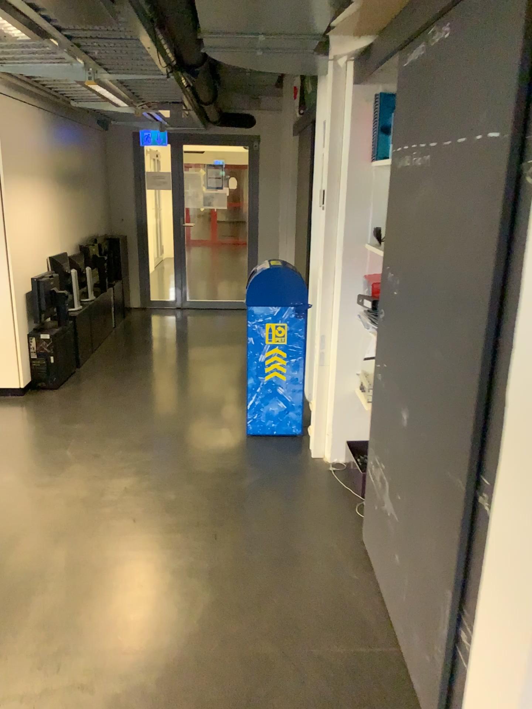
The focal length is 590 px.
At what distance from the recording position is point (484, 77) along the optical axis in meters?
1.35

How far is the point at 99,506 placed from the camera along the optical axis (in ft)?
9.39

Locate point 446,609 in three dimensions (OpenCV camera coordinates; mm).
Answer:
(488, 708, 1585)

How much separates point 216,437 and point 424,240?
2.25 m

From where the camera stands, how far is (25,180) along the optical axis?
166 inches

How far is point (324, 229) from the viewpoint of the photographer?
138 inches

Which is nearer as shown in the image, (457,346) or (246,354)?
(457,346)

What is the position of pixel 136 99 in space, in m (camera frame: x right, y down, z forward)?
(-0.92, -1.76, 4.20)

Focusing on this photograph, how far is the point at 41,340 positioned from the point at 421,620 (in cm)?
342

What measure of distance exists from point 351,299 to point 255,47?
4.35 ft

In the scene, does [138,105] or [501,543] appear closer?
[501,543]

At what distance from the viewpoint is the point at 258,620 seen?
2150mm

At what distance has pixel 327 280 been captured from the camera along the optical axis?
326cm

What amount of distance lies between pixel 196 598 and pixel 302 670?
1.68 ft

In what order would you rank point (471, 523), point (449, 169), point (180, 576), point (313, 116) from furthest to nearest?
point (313, 116) > point (180, 576) > point (449, 169) > point (471, 523)

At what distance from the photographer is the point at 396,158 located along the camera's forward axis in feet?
6.90

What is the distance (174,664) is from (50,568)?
76 centimetres

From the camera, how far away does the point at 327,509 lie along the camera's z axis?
2902 millimetres

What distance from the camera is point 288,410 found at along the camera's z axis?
12.0ft

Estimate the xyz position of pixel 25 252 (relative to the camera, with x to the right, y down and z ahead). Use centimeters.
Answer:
(-175, -69, 430)

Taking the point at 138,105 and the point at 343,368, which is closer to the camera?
the point at 343,368

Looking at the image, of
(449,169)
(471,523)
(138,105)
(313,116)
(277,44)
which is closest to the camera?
(471,523)

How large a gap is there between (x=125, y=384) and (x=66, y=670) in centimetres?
277
